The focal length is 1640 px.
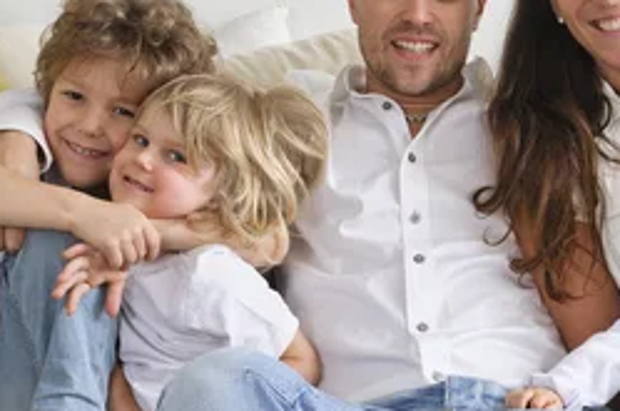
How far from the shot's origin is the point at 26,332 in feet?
7.04

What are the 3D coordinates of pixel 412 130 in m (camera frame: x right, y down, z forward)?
(0.14, -0.11, 2.30)

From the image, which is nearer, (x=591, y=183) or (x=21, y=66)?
(x=591, y=183)

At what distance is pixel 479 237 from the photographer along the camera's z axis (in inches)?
87.2

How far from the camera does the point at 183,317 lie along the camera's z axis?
6.86ft

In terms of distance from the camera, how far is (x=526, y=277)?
7.21 ft

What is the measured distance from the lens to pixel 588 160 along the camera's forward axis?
2.18 metres

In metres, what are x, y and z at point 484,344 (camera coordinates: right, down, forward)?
(0.22, 0.18, 2.11)

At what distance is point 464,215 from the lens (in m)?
2.23

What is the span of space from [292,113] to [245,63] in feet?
1.31

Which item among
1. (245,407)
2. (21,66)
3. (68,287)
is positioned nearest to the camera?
(245,407)

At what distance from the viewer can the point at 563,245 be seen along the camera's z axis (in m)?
2.15

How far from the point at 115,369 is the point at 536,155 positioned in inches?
24.2

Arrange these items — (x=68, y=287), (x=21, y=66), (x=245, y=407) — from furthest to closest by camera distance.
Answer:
1. (x=21, y=66)
2. (x=68, y=287)
3. (x=245, y=407)

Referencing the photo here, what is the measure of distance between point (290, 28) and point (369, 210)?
0.87 metres

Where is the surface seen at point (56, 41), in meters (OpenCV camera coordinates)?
(-0.35, -0.23, 2.31)

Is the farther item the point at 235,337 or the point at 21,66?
the point at 21,66

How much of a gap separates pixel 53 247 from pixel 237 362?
473 millimetres

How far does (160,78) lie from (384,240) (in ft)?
1.25

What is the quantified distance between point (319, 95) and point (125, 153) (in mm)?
321

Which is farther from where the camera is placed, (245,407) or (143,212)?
(143,212)

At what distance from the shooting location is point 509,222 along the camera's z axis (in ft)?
7.23

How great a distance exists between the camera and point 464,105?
2310 millimetres
